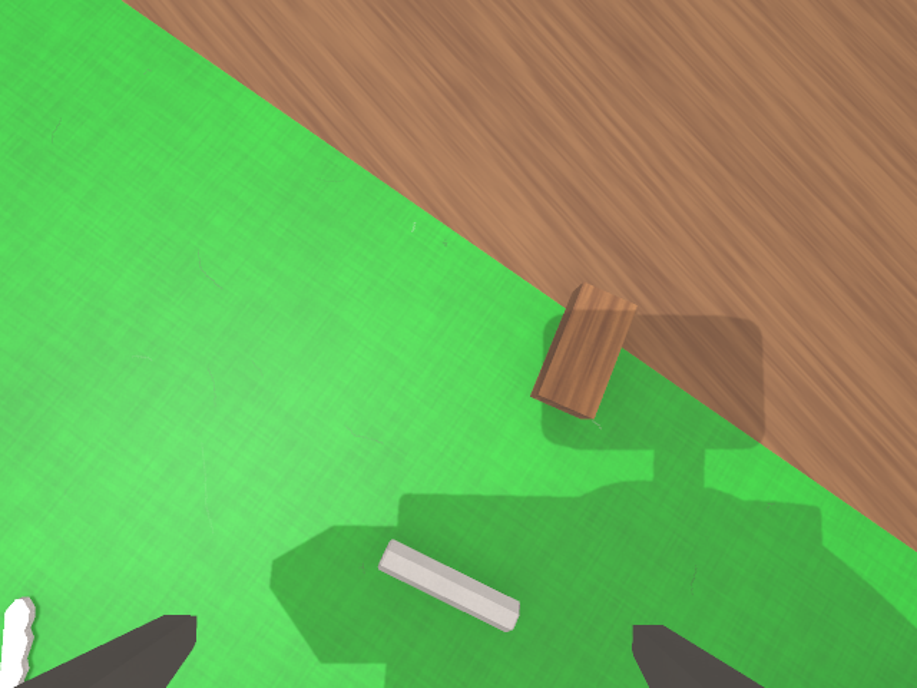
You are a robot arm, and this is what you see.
How long is a straight line from the fingertips to the block at (x=583, y=351)? Round it. Answer: Close to 4 inches.
Give the along-axis distance from the fingertip plane to the spot at (x=847, y=354). Round it. Answer: Looks like 2 inches.
What distance along the pointing axis separates the jaws from the spot at (x=652, y=301)? Round it. Answer: 2 inches more.
What lateral and vertical jog brings the TCP onto the line toward the spot at (x=652, y=301)? Round it. Answer: That's 3 inches to the right and 3 inches up.
Operator question: is the spot at (x=586, y=149) on the right of the gripper? Reply YES or NO. Answer: YES
How far forward of the tool tip is the spot at (x=586, y=149), along the tool axis? Round it. Answer: 2 inches from the fingertips.
In the wrist camera image, what side-to-side and up-down translation aligns the tool tip with the spot at (x=847, y=354)? Round it. Answer: 6 inches to the right and 3 inches up to line up with the spot at (x=847, y=354).
Would moving the gripper 0.7 inches in its pointing direction leave it still before the driver bit at (x=450, y=586)? Reply YES or NO. Answer: YES
